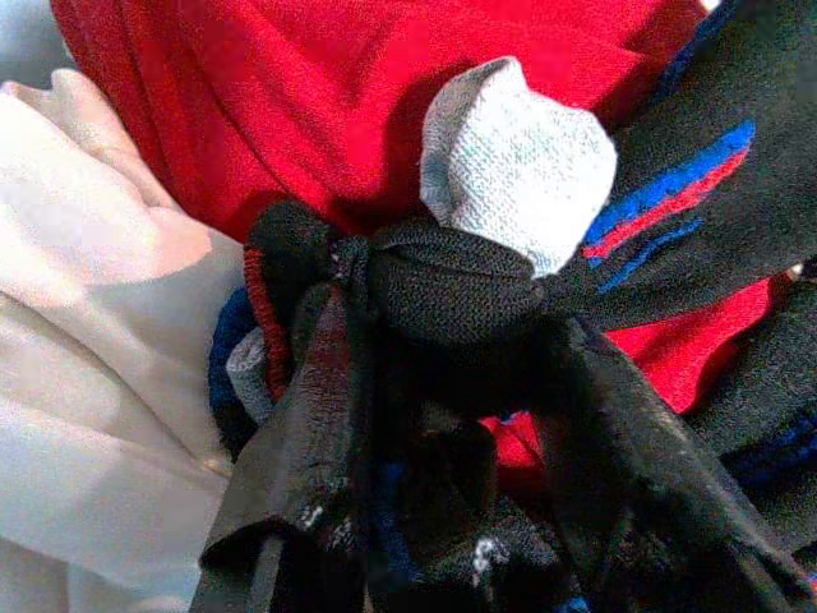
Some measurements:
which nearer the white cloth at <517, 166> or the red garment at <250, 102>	The white cloth
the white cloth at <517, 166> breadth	3.3 centimeters
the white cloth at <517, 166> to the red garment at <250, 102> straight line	5.7 centimeters
